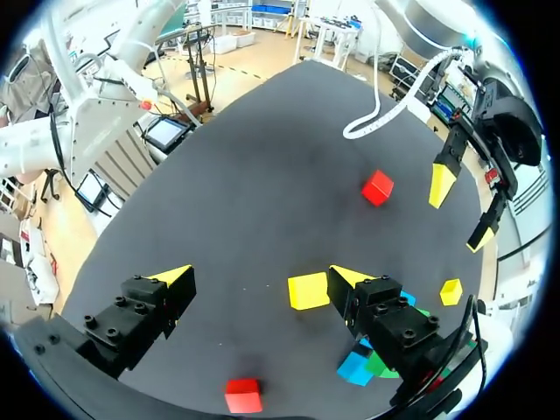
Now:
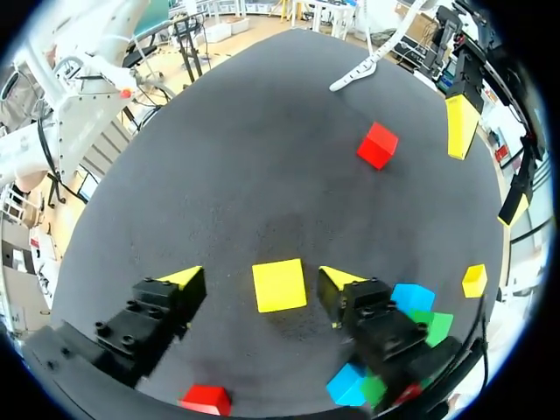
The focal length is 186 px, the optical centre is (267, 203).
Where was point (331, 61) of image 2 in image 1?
[342, 101]
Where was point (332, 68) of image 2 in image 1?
[344, 111]
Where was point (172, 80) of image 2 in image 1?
[176, 88]
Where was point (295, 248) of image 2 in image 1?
[314, 266]
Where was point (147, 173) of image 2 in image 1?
[185, 196]
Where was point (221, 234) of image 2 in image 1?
[259, 255]
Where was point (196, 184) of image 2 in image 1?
[235, 212]
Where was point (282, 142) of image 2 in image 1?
[304, 181]
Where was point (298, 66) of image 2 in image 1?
[315, 106]
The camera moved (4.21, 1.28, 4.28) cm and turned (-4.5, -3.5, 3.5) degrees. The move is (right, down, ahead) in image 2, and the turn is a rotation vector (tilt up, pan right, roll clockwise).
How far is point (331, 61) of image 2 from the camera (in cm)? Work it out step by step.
Match in image 1: (342, 101)
Lens distortion: too large to triangulate
Depth ~ 24.2 cm
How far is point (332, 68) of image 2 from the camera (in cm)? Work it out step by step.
Match in image 1: (344, 111)
Lens distortion: too large to triangulate
Depth ~ 23.2 cm
